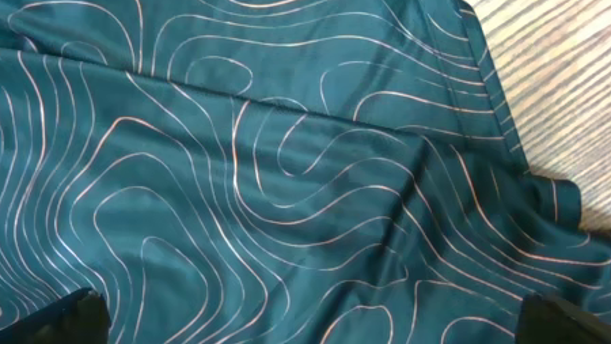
Q: How should I move, left or right, to get my gripper in line with the patterned fabric located at column 200, row 131?
A: left
Q: If we only count the gripper's forward direction, how far is the patterned fabric located at column 200, row 131 from the fingertips? In mm, please. Just the number.
A: 191
